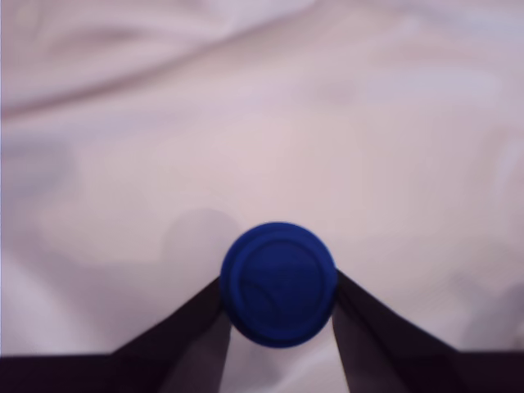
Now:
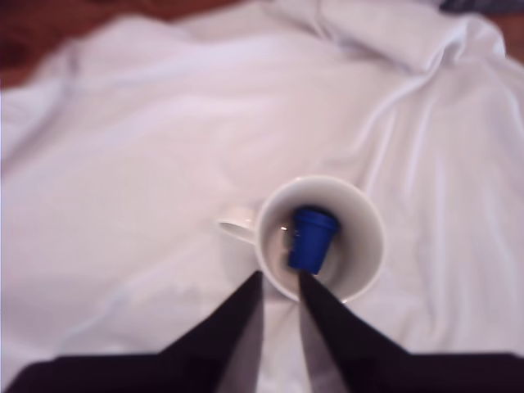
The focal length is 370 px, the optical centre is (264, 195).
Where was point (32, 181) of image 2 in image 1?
[214, 116]
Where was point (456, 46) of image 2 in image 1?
out of view
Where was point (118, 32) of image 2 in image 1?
out of view
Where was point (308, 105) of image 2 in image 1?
out of view
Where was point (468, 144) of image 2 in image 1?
out of view
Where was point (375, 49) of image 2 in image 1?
out of view
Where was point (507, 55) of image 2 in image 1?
out of view
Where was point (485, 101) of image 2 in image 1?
out of view
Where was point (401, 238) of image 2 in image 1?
out of view
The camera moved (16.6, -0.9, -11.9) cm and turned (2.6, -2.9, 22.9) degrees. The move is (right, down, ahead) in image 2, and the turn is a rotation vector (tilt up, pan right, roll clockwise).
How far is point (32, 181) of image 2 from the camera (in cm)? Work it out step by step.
In image 1: (214, 116)
Lens distortion: small
Corrected for the turn = (214, 116) rotated by (-2.6, 2.9, -22.9) degrees = (210, 155)
Shift in x = 210 - 32 = 178 px
Pixels from centre = 210 - 264 = -54 px
Depth = (focal length * move right - pixels from centre * move ahead) / shift = (370 * 16.6 - (-54) * (-11.9)) / 178 = (6142 - 642.6) / 178 = 5499.4 / 178 = 30.9 cm
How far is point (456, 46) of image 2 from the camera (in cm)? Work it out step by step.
In image 1: out of view, so can't triangulate
Depth by eye ≈ 37.9 cm
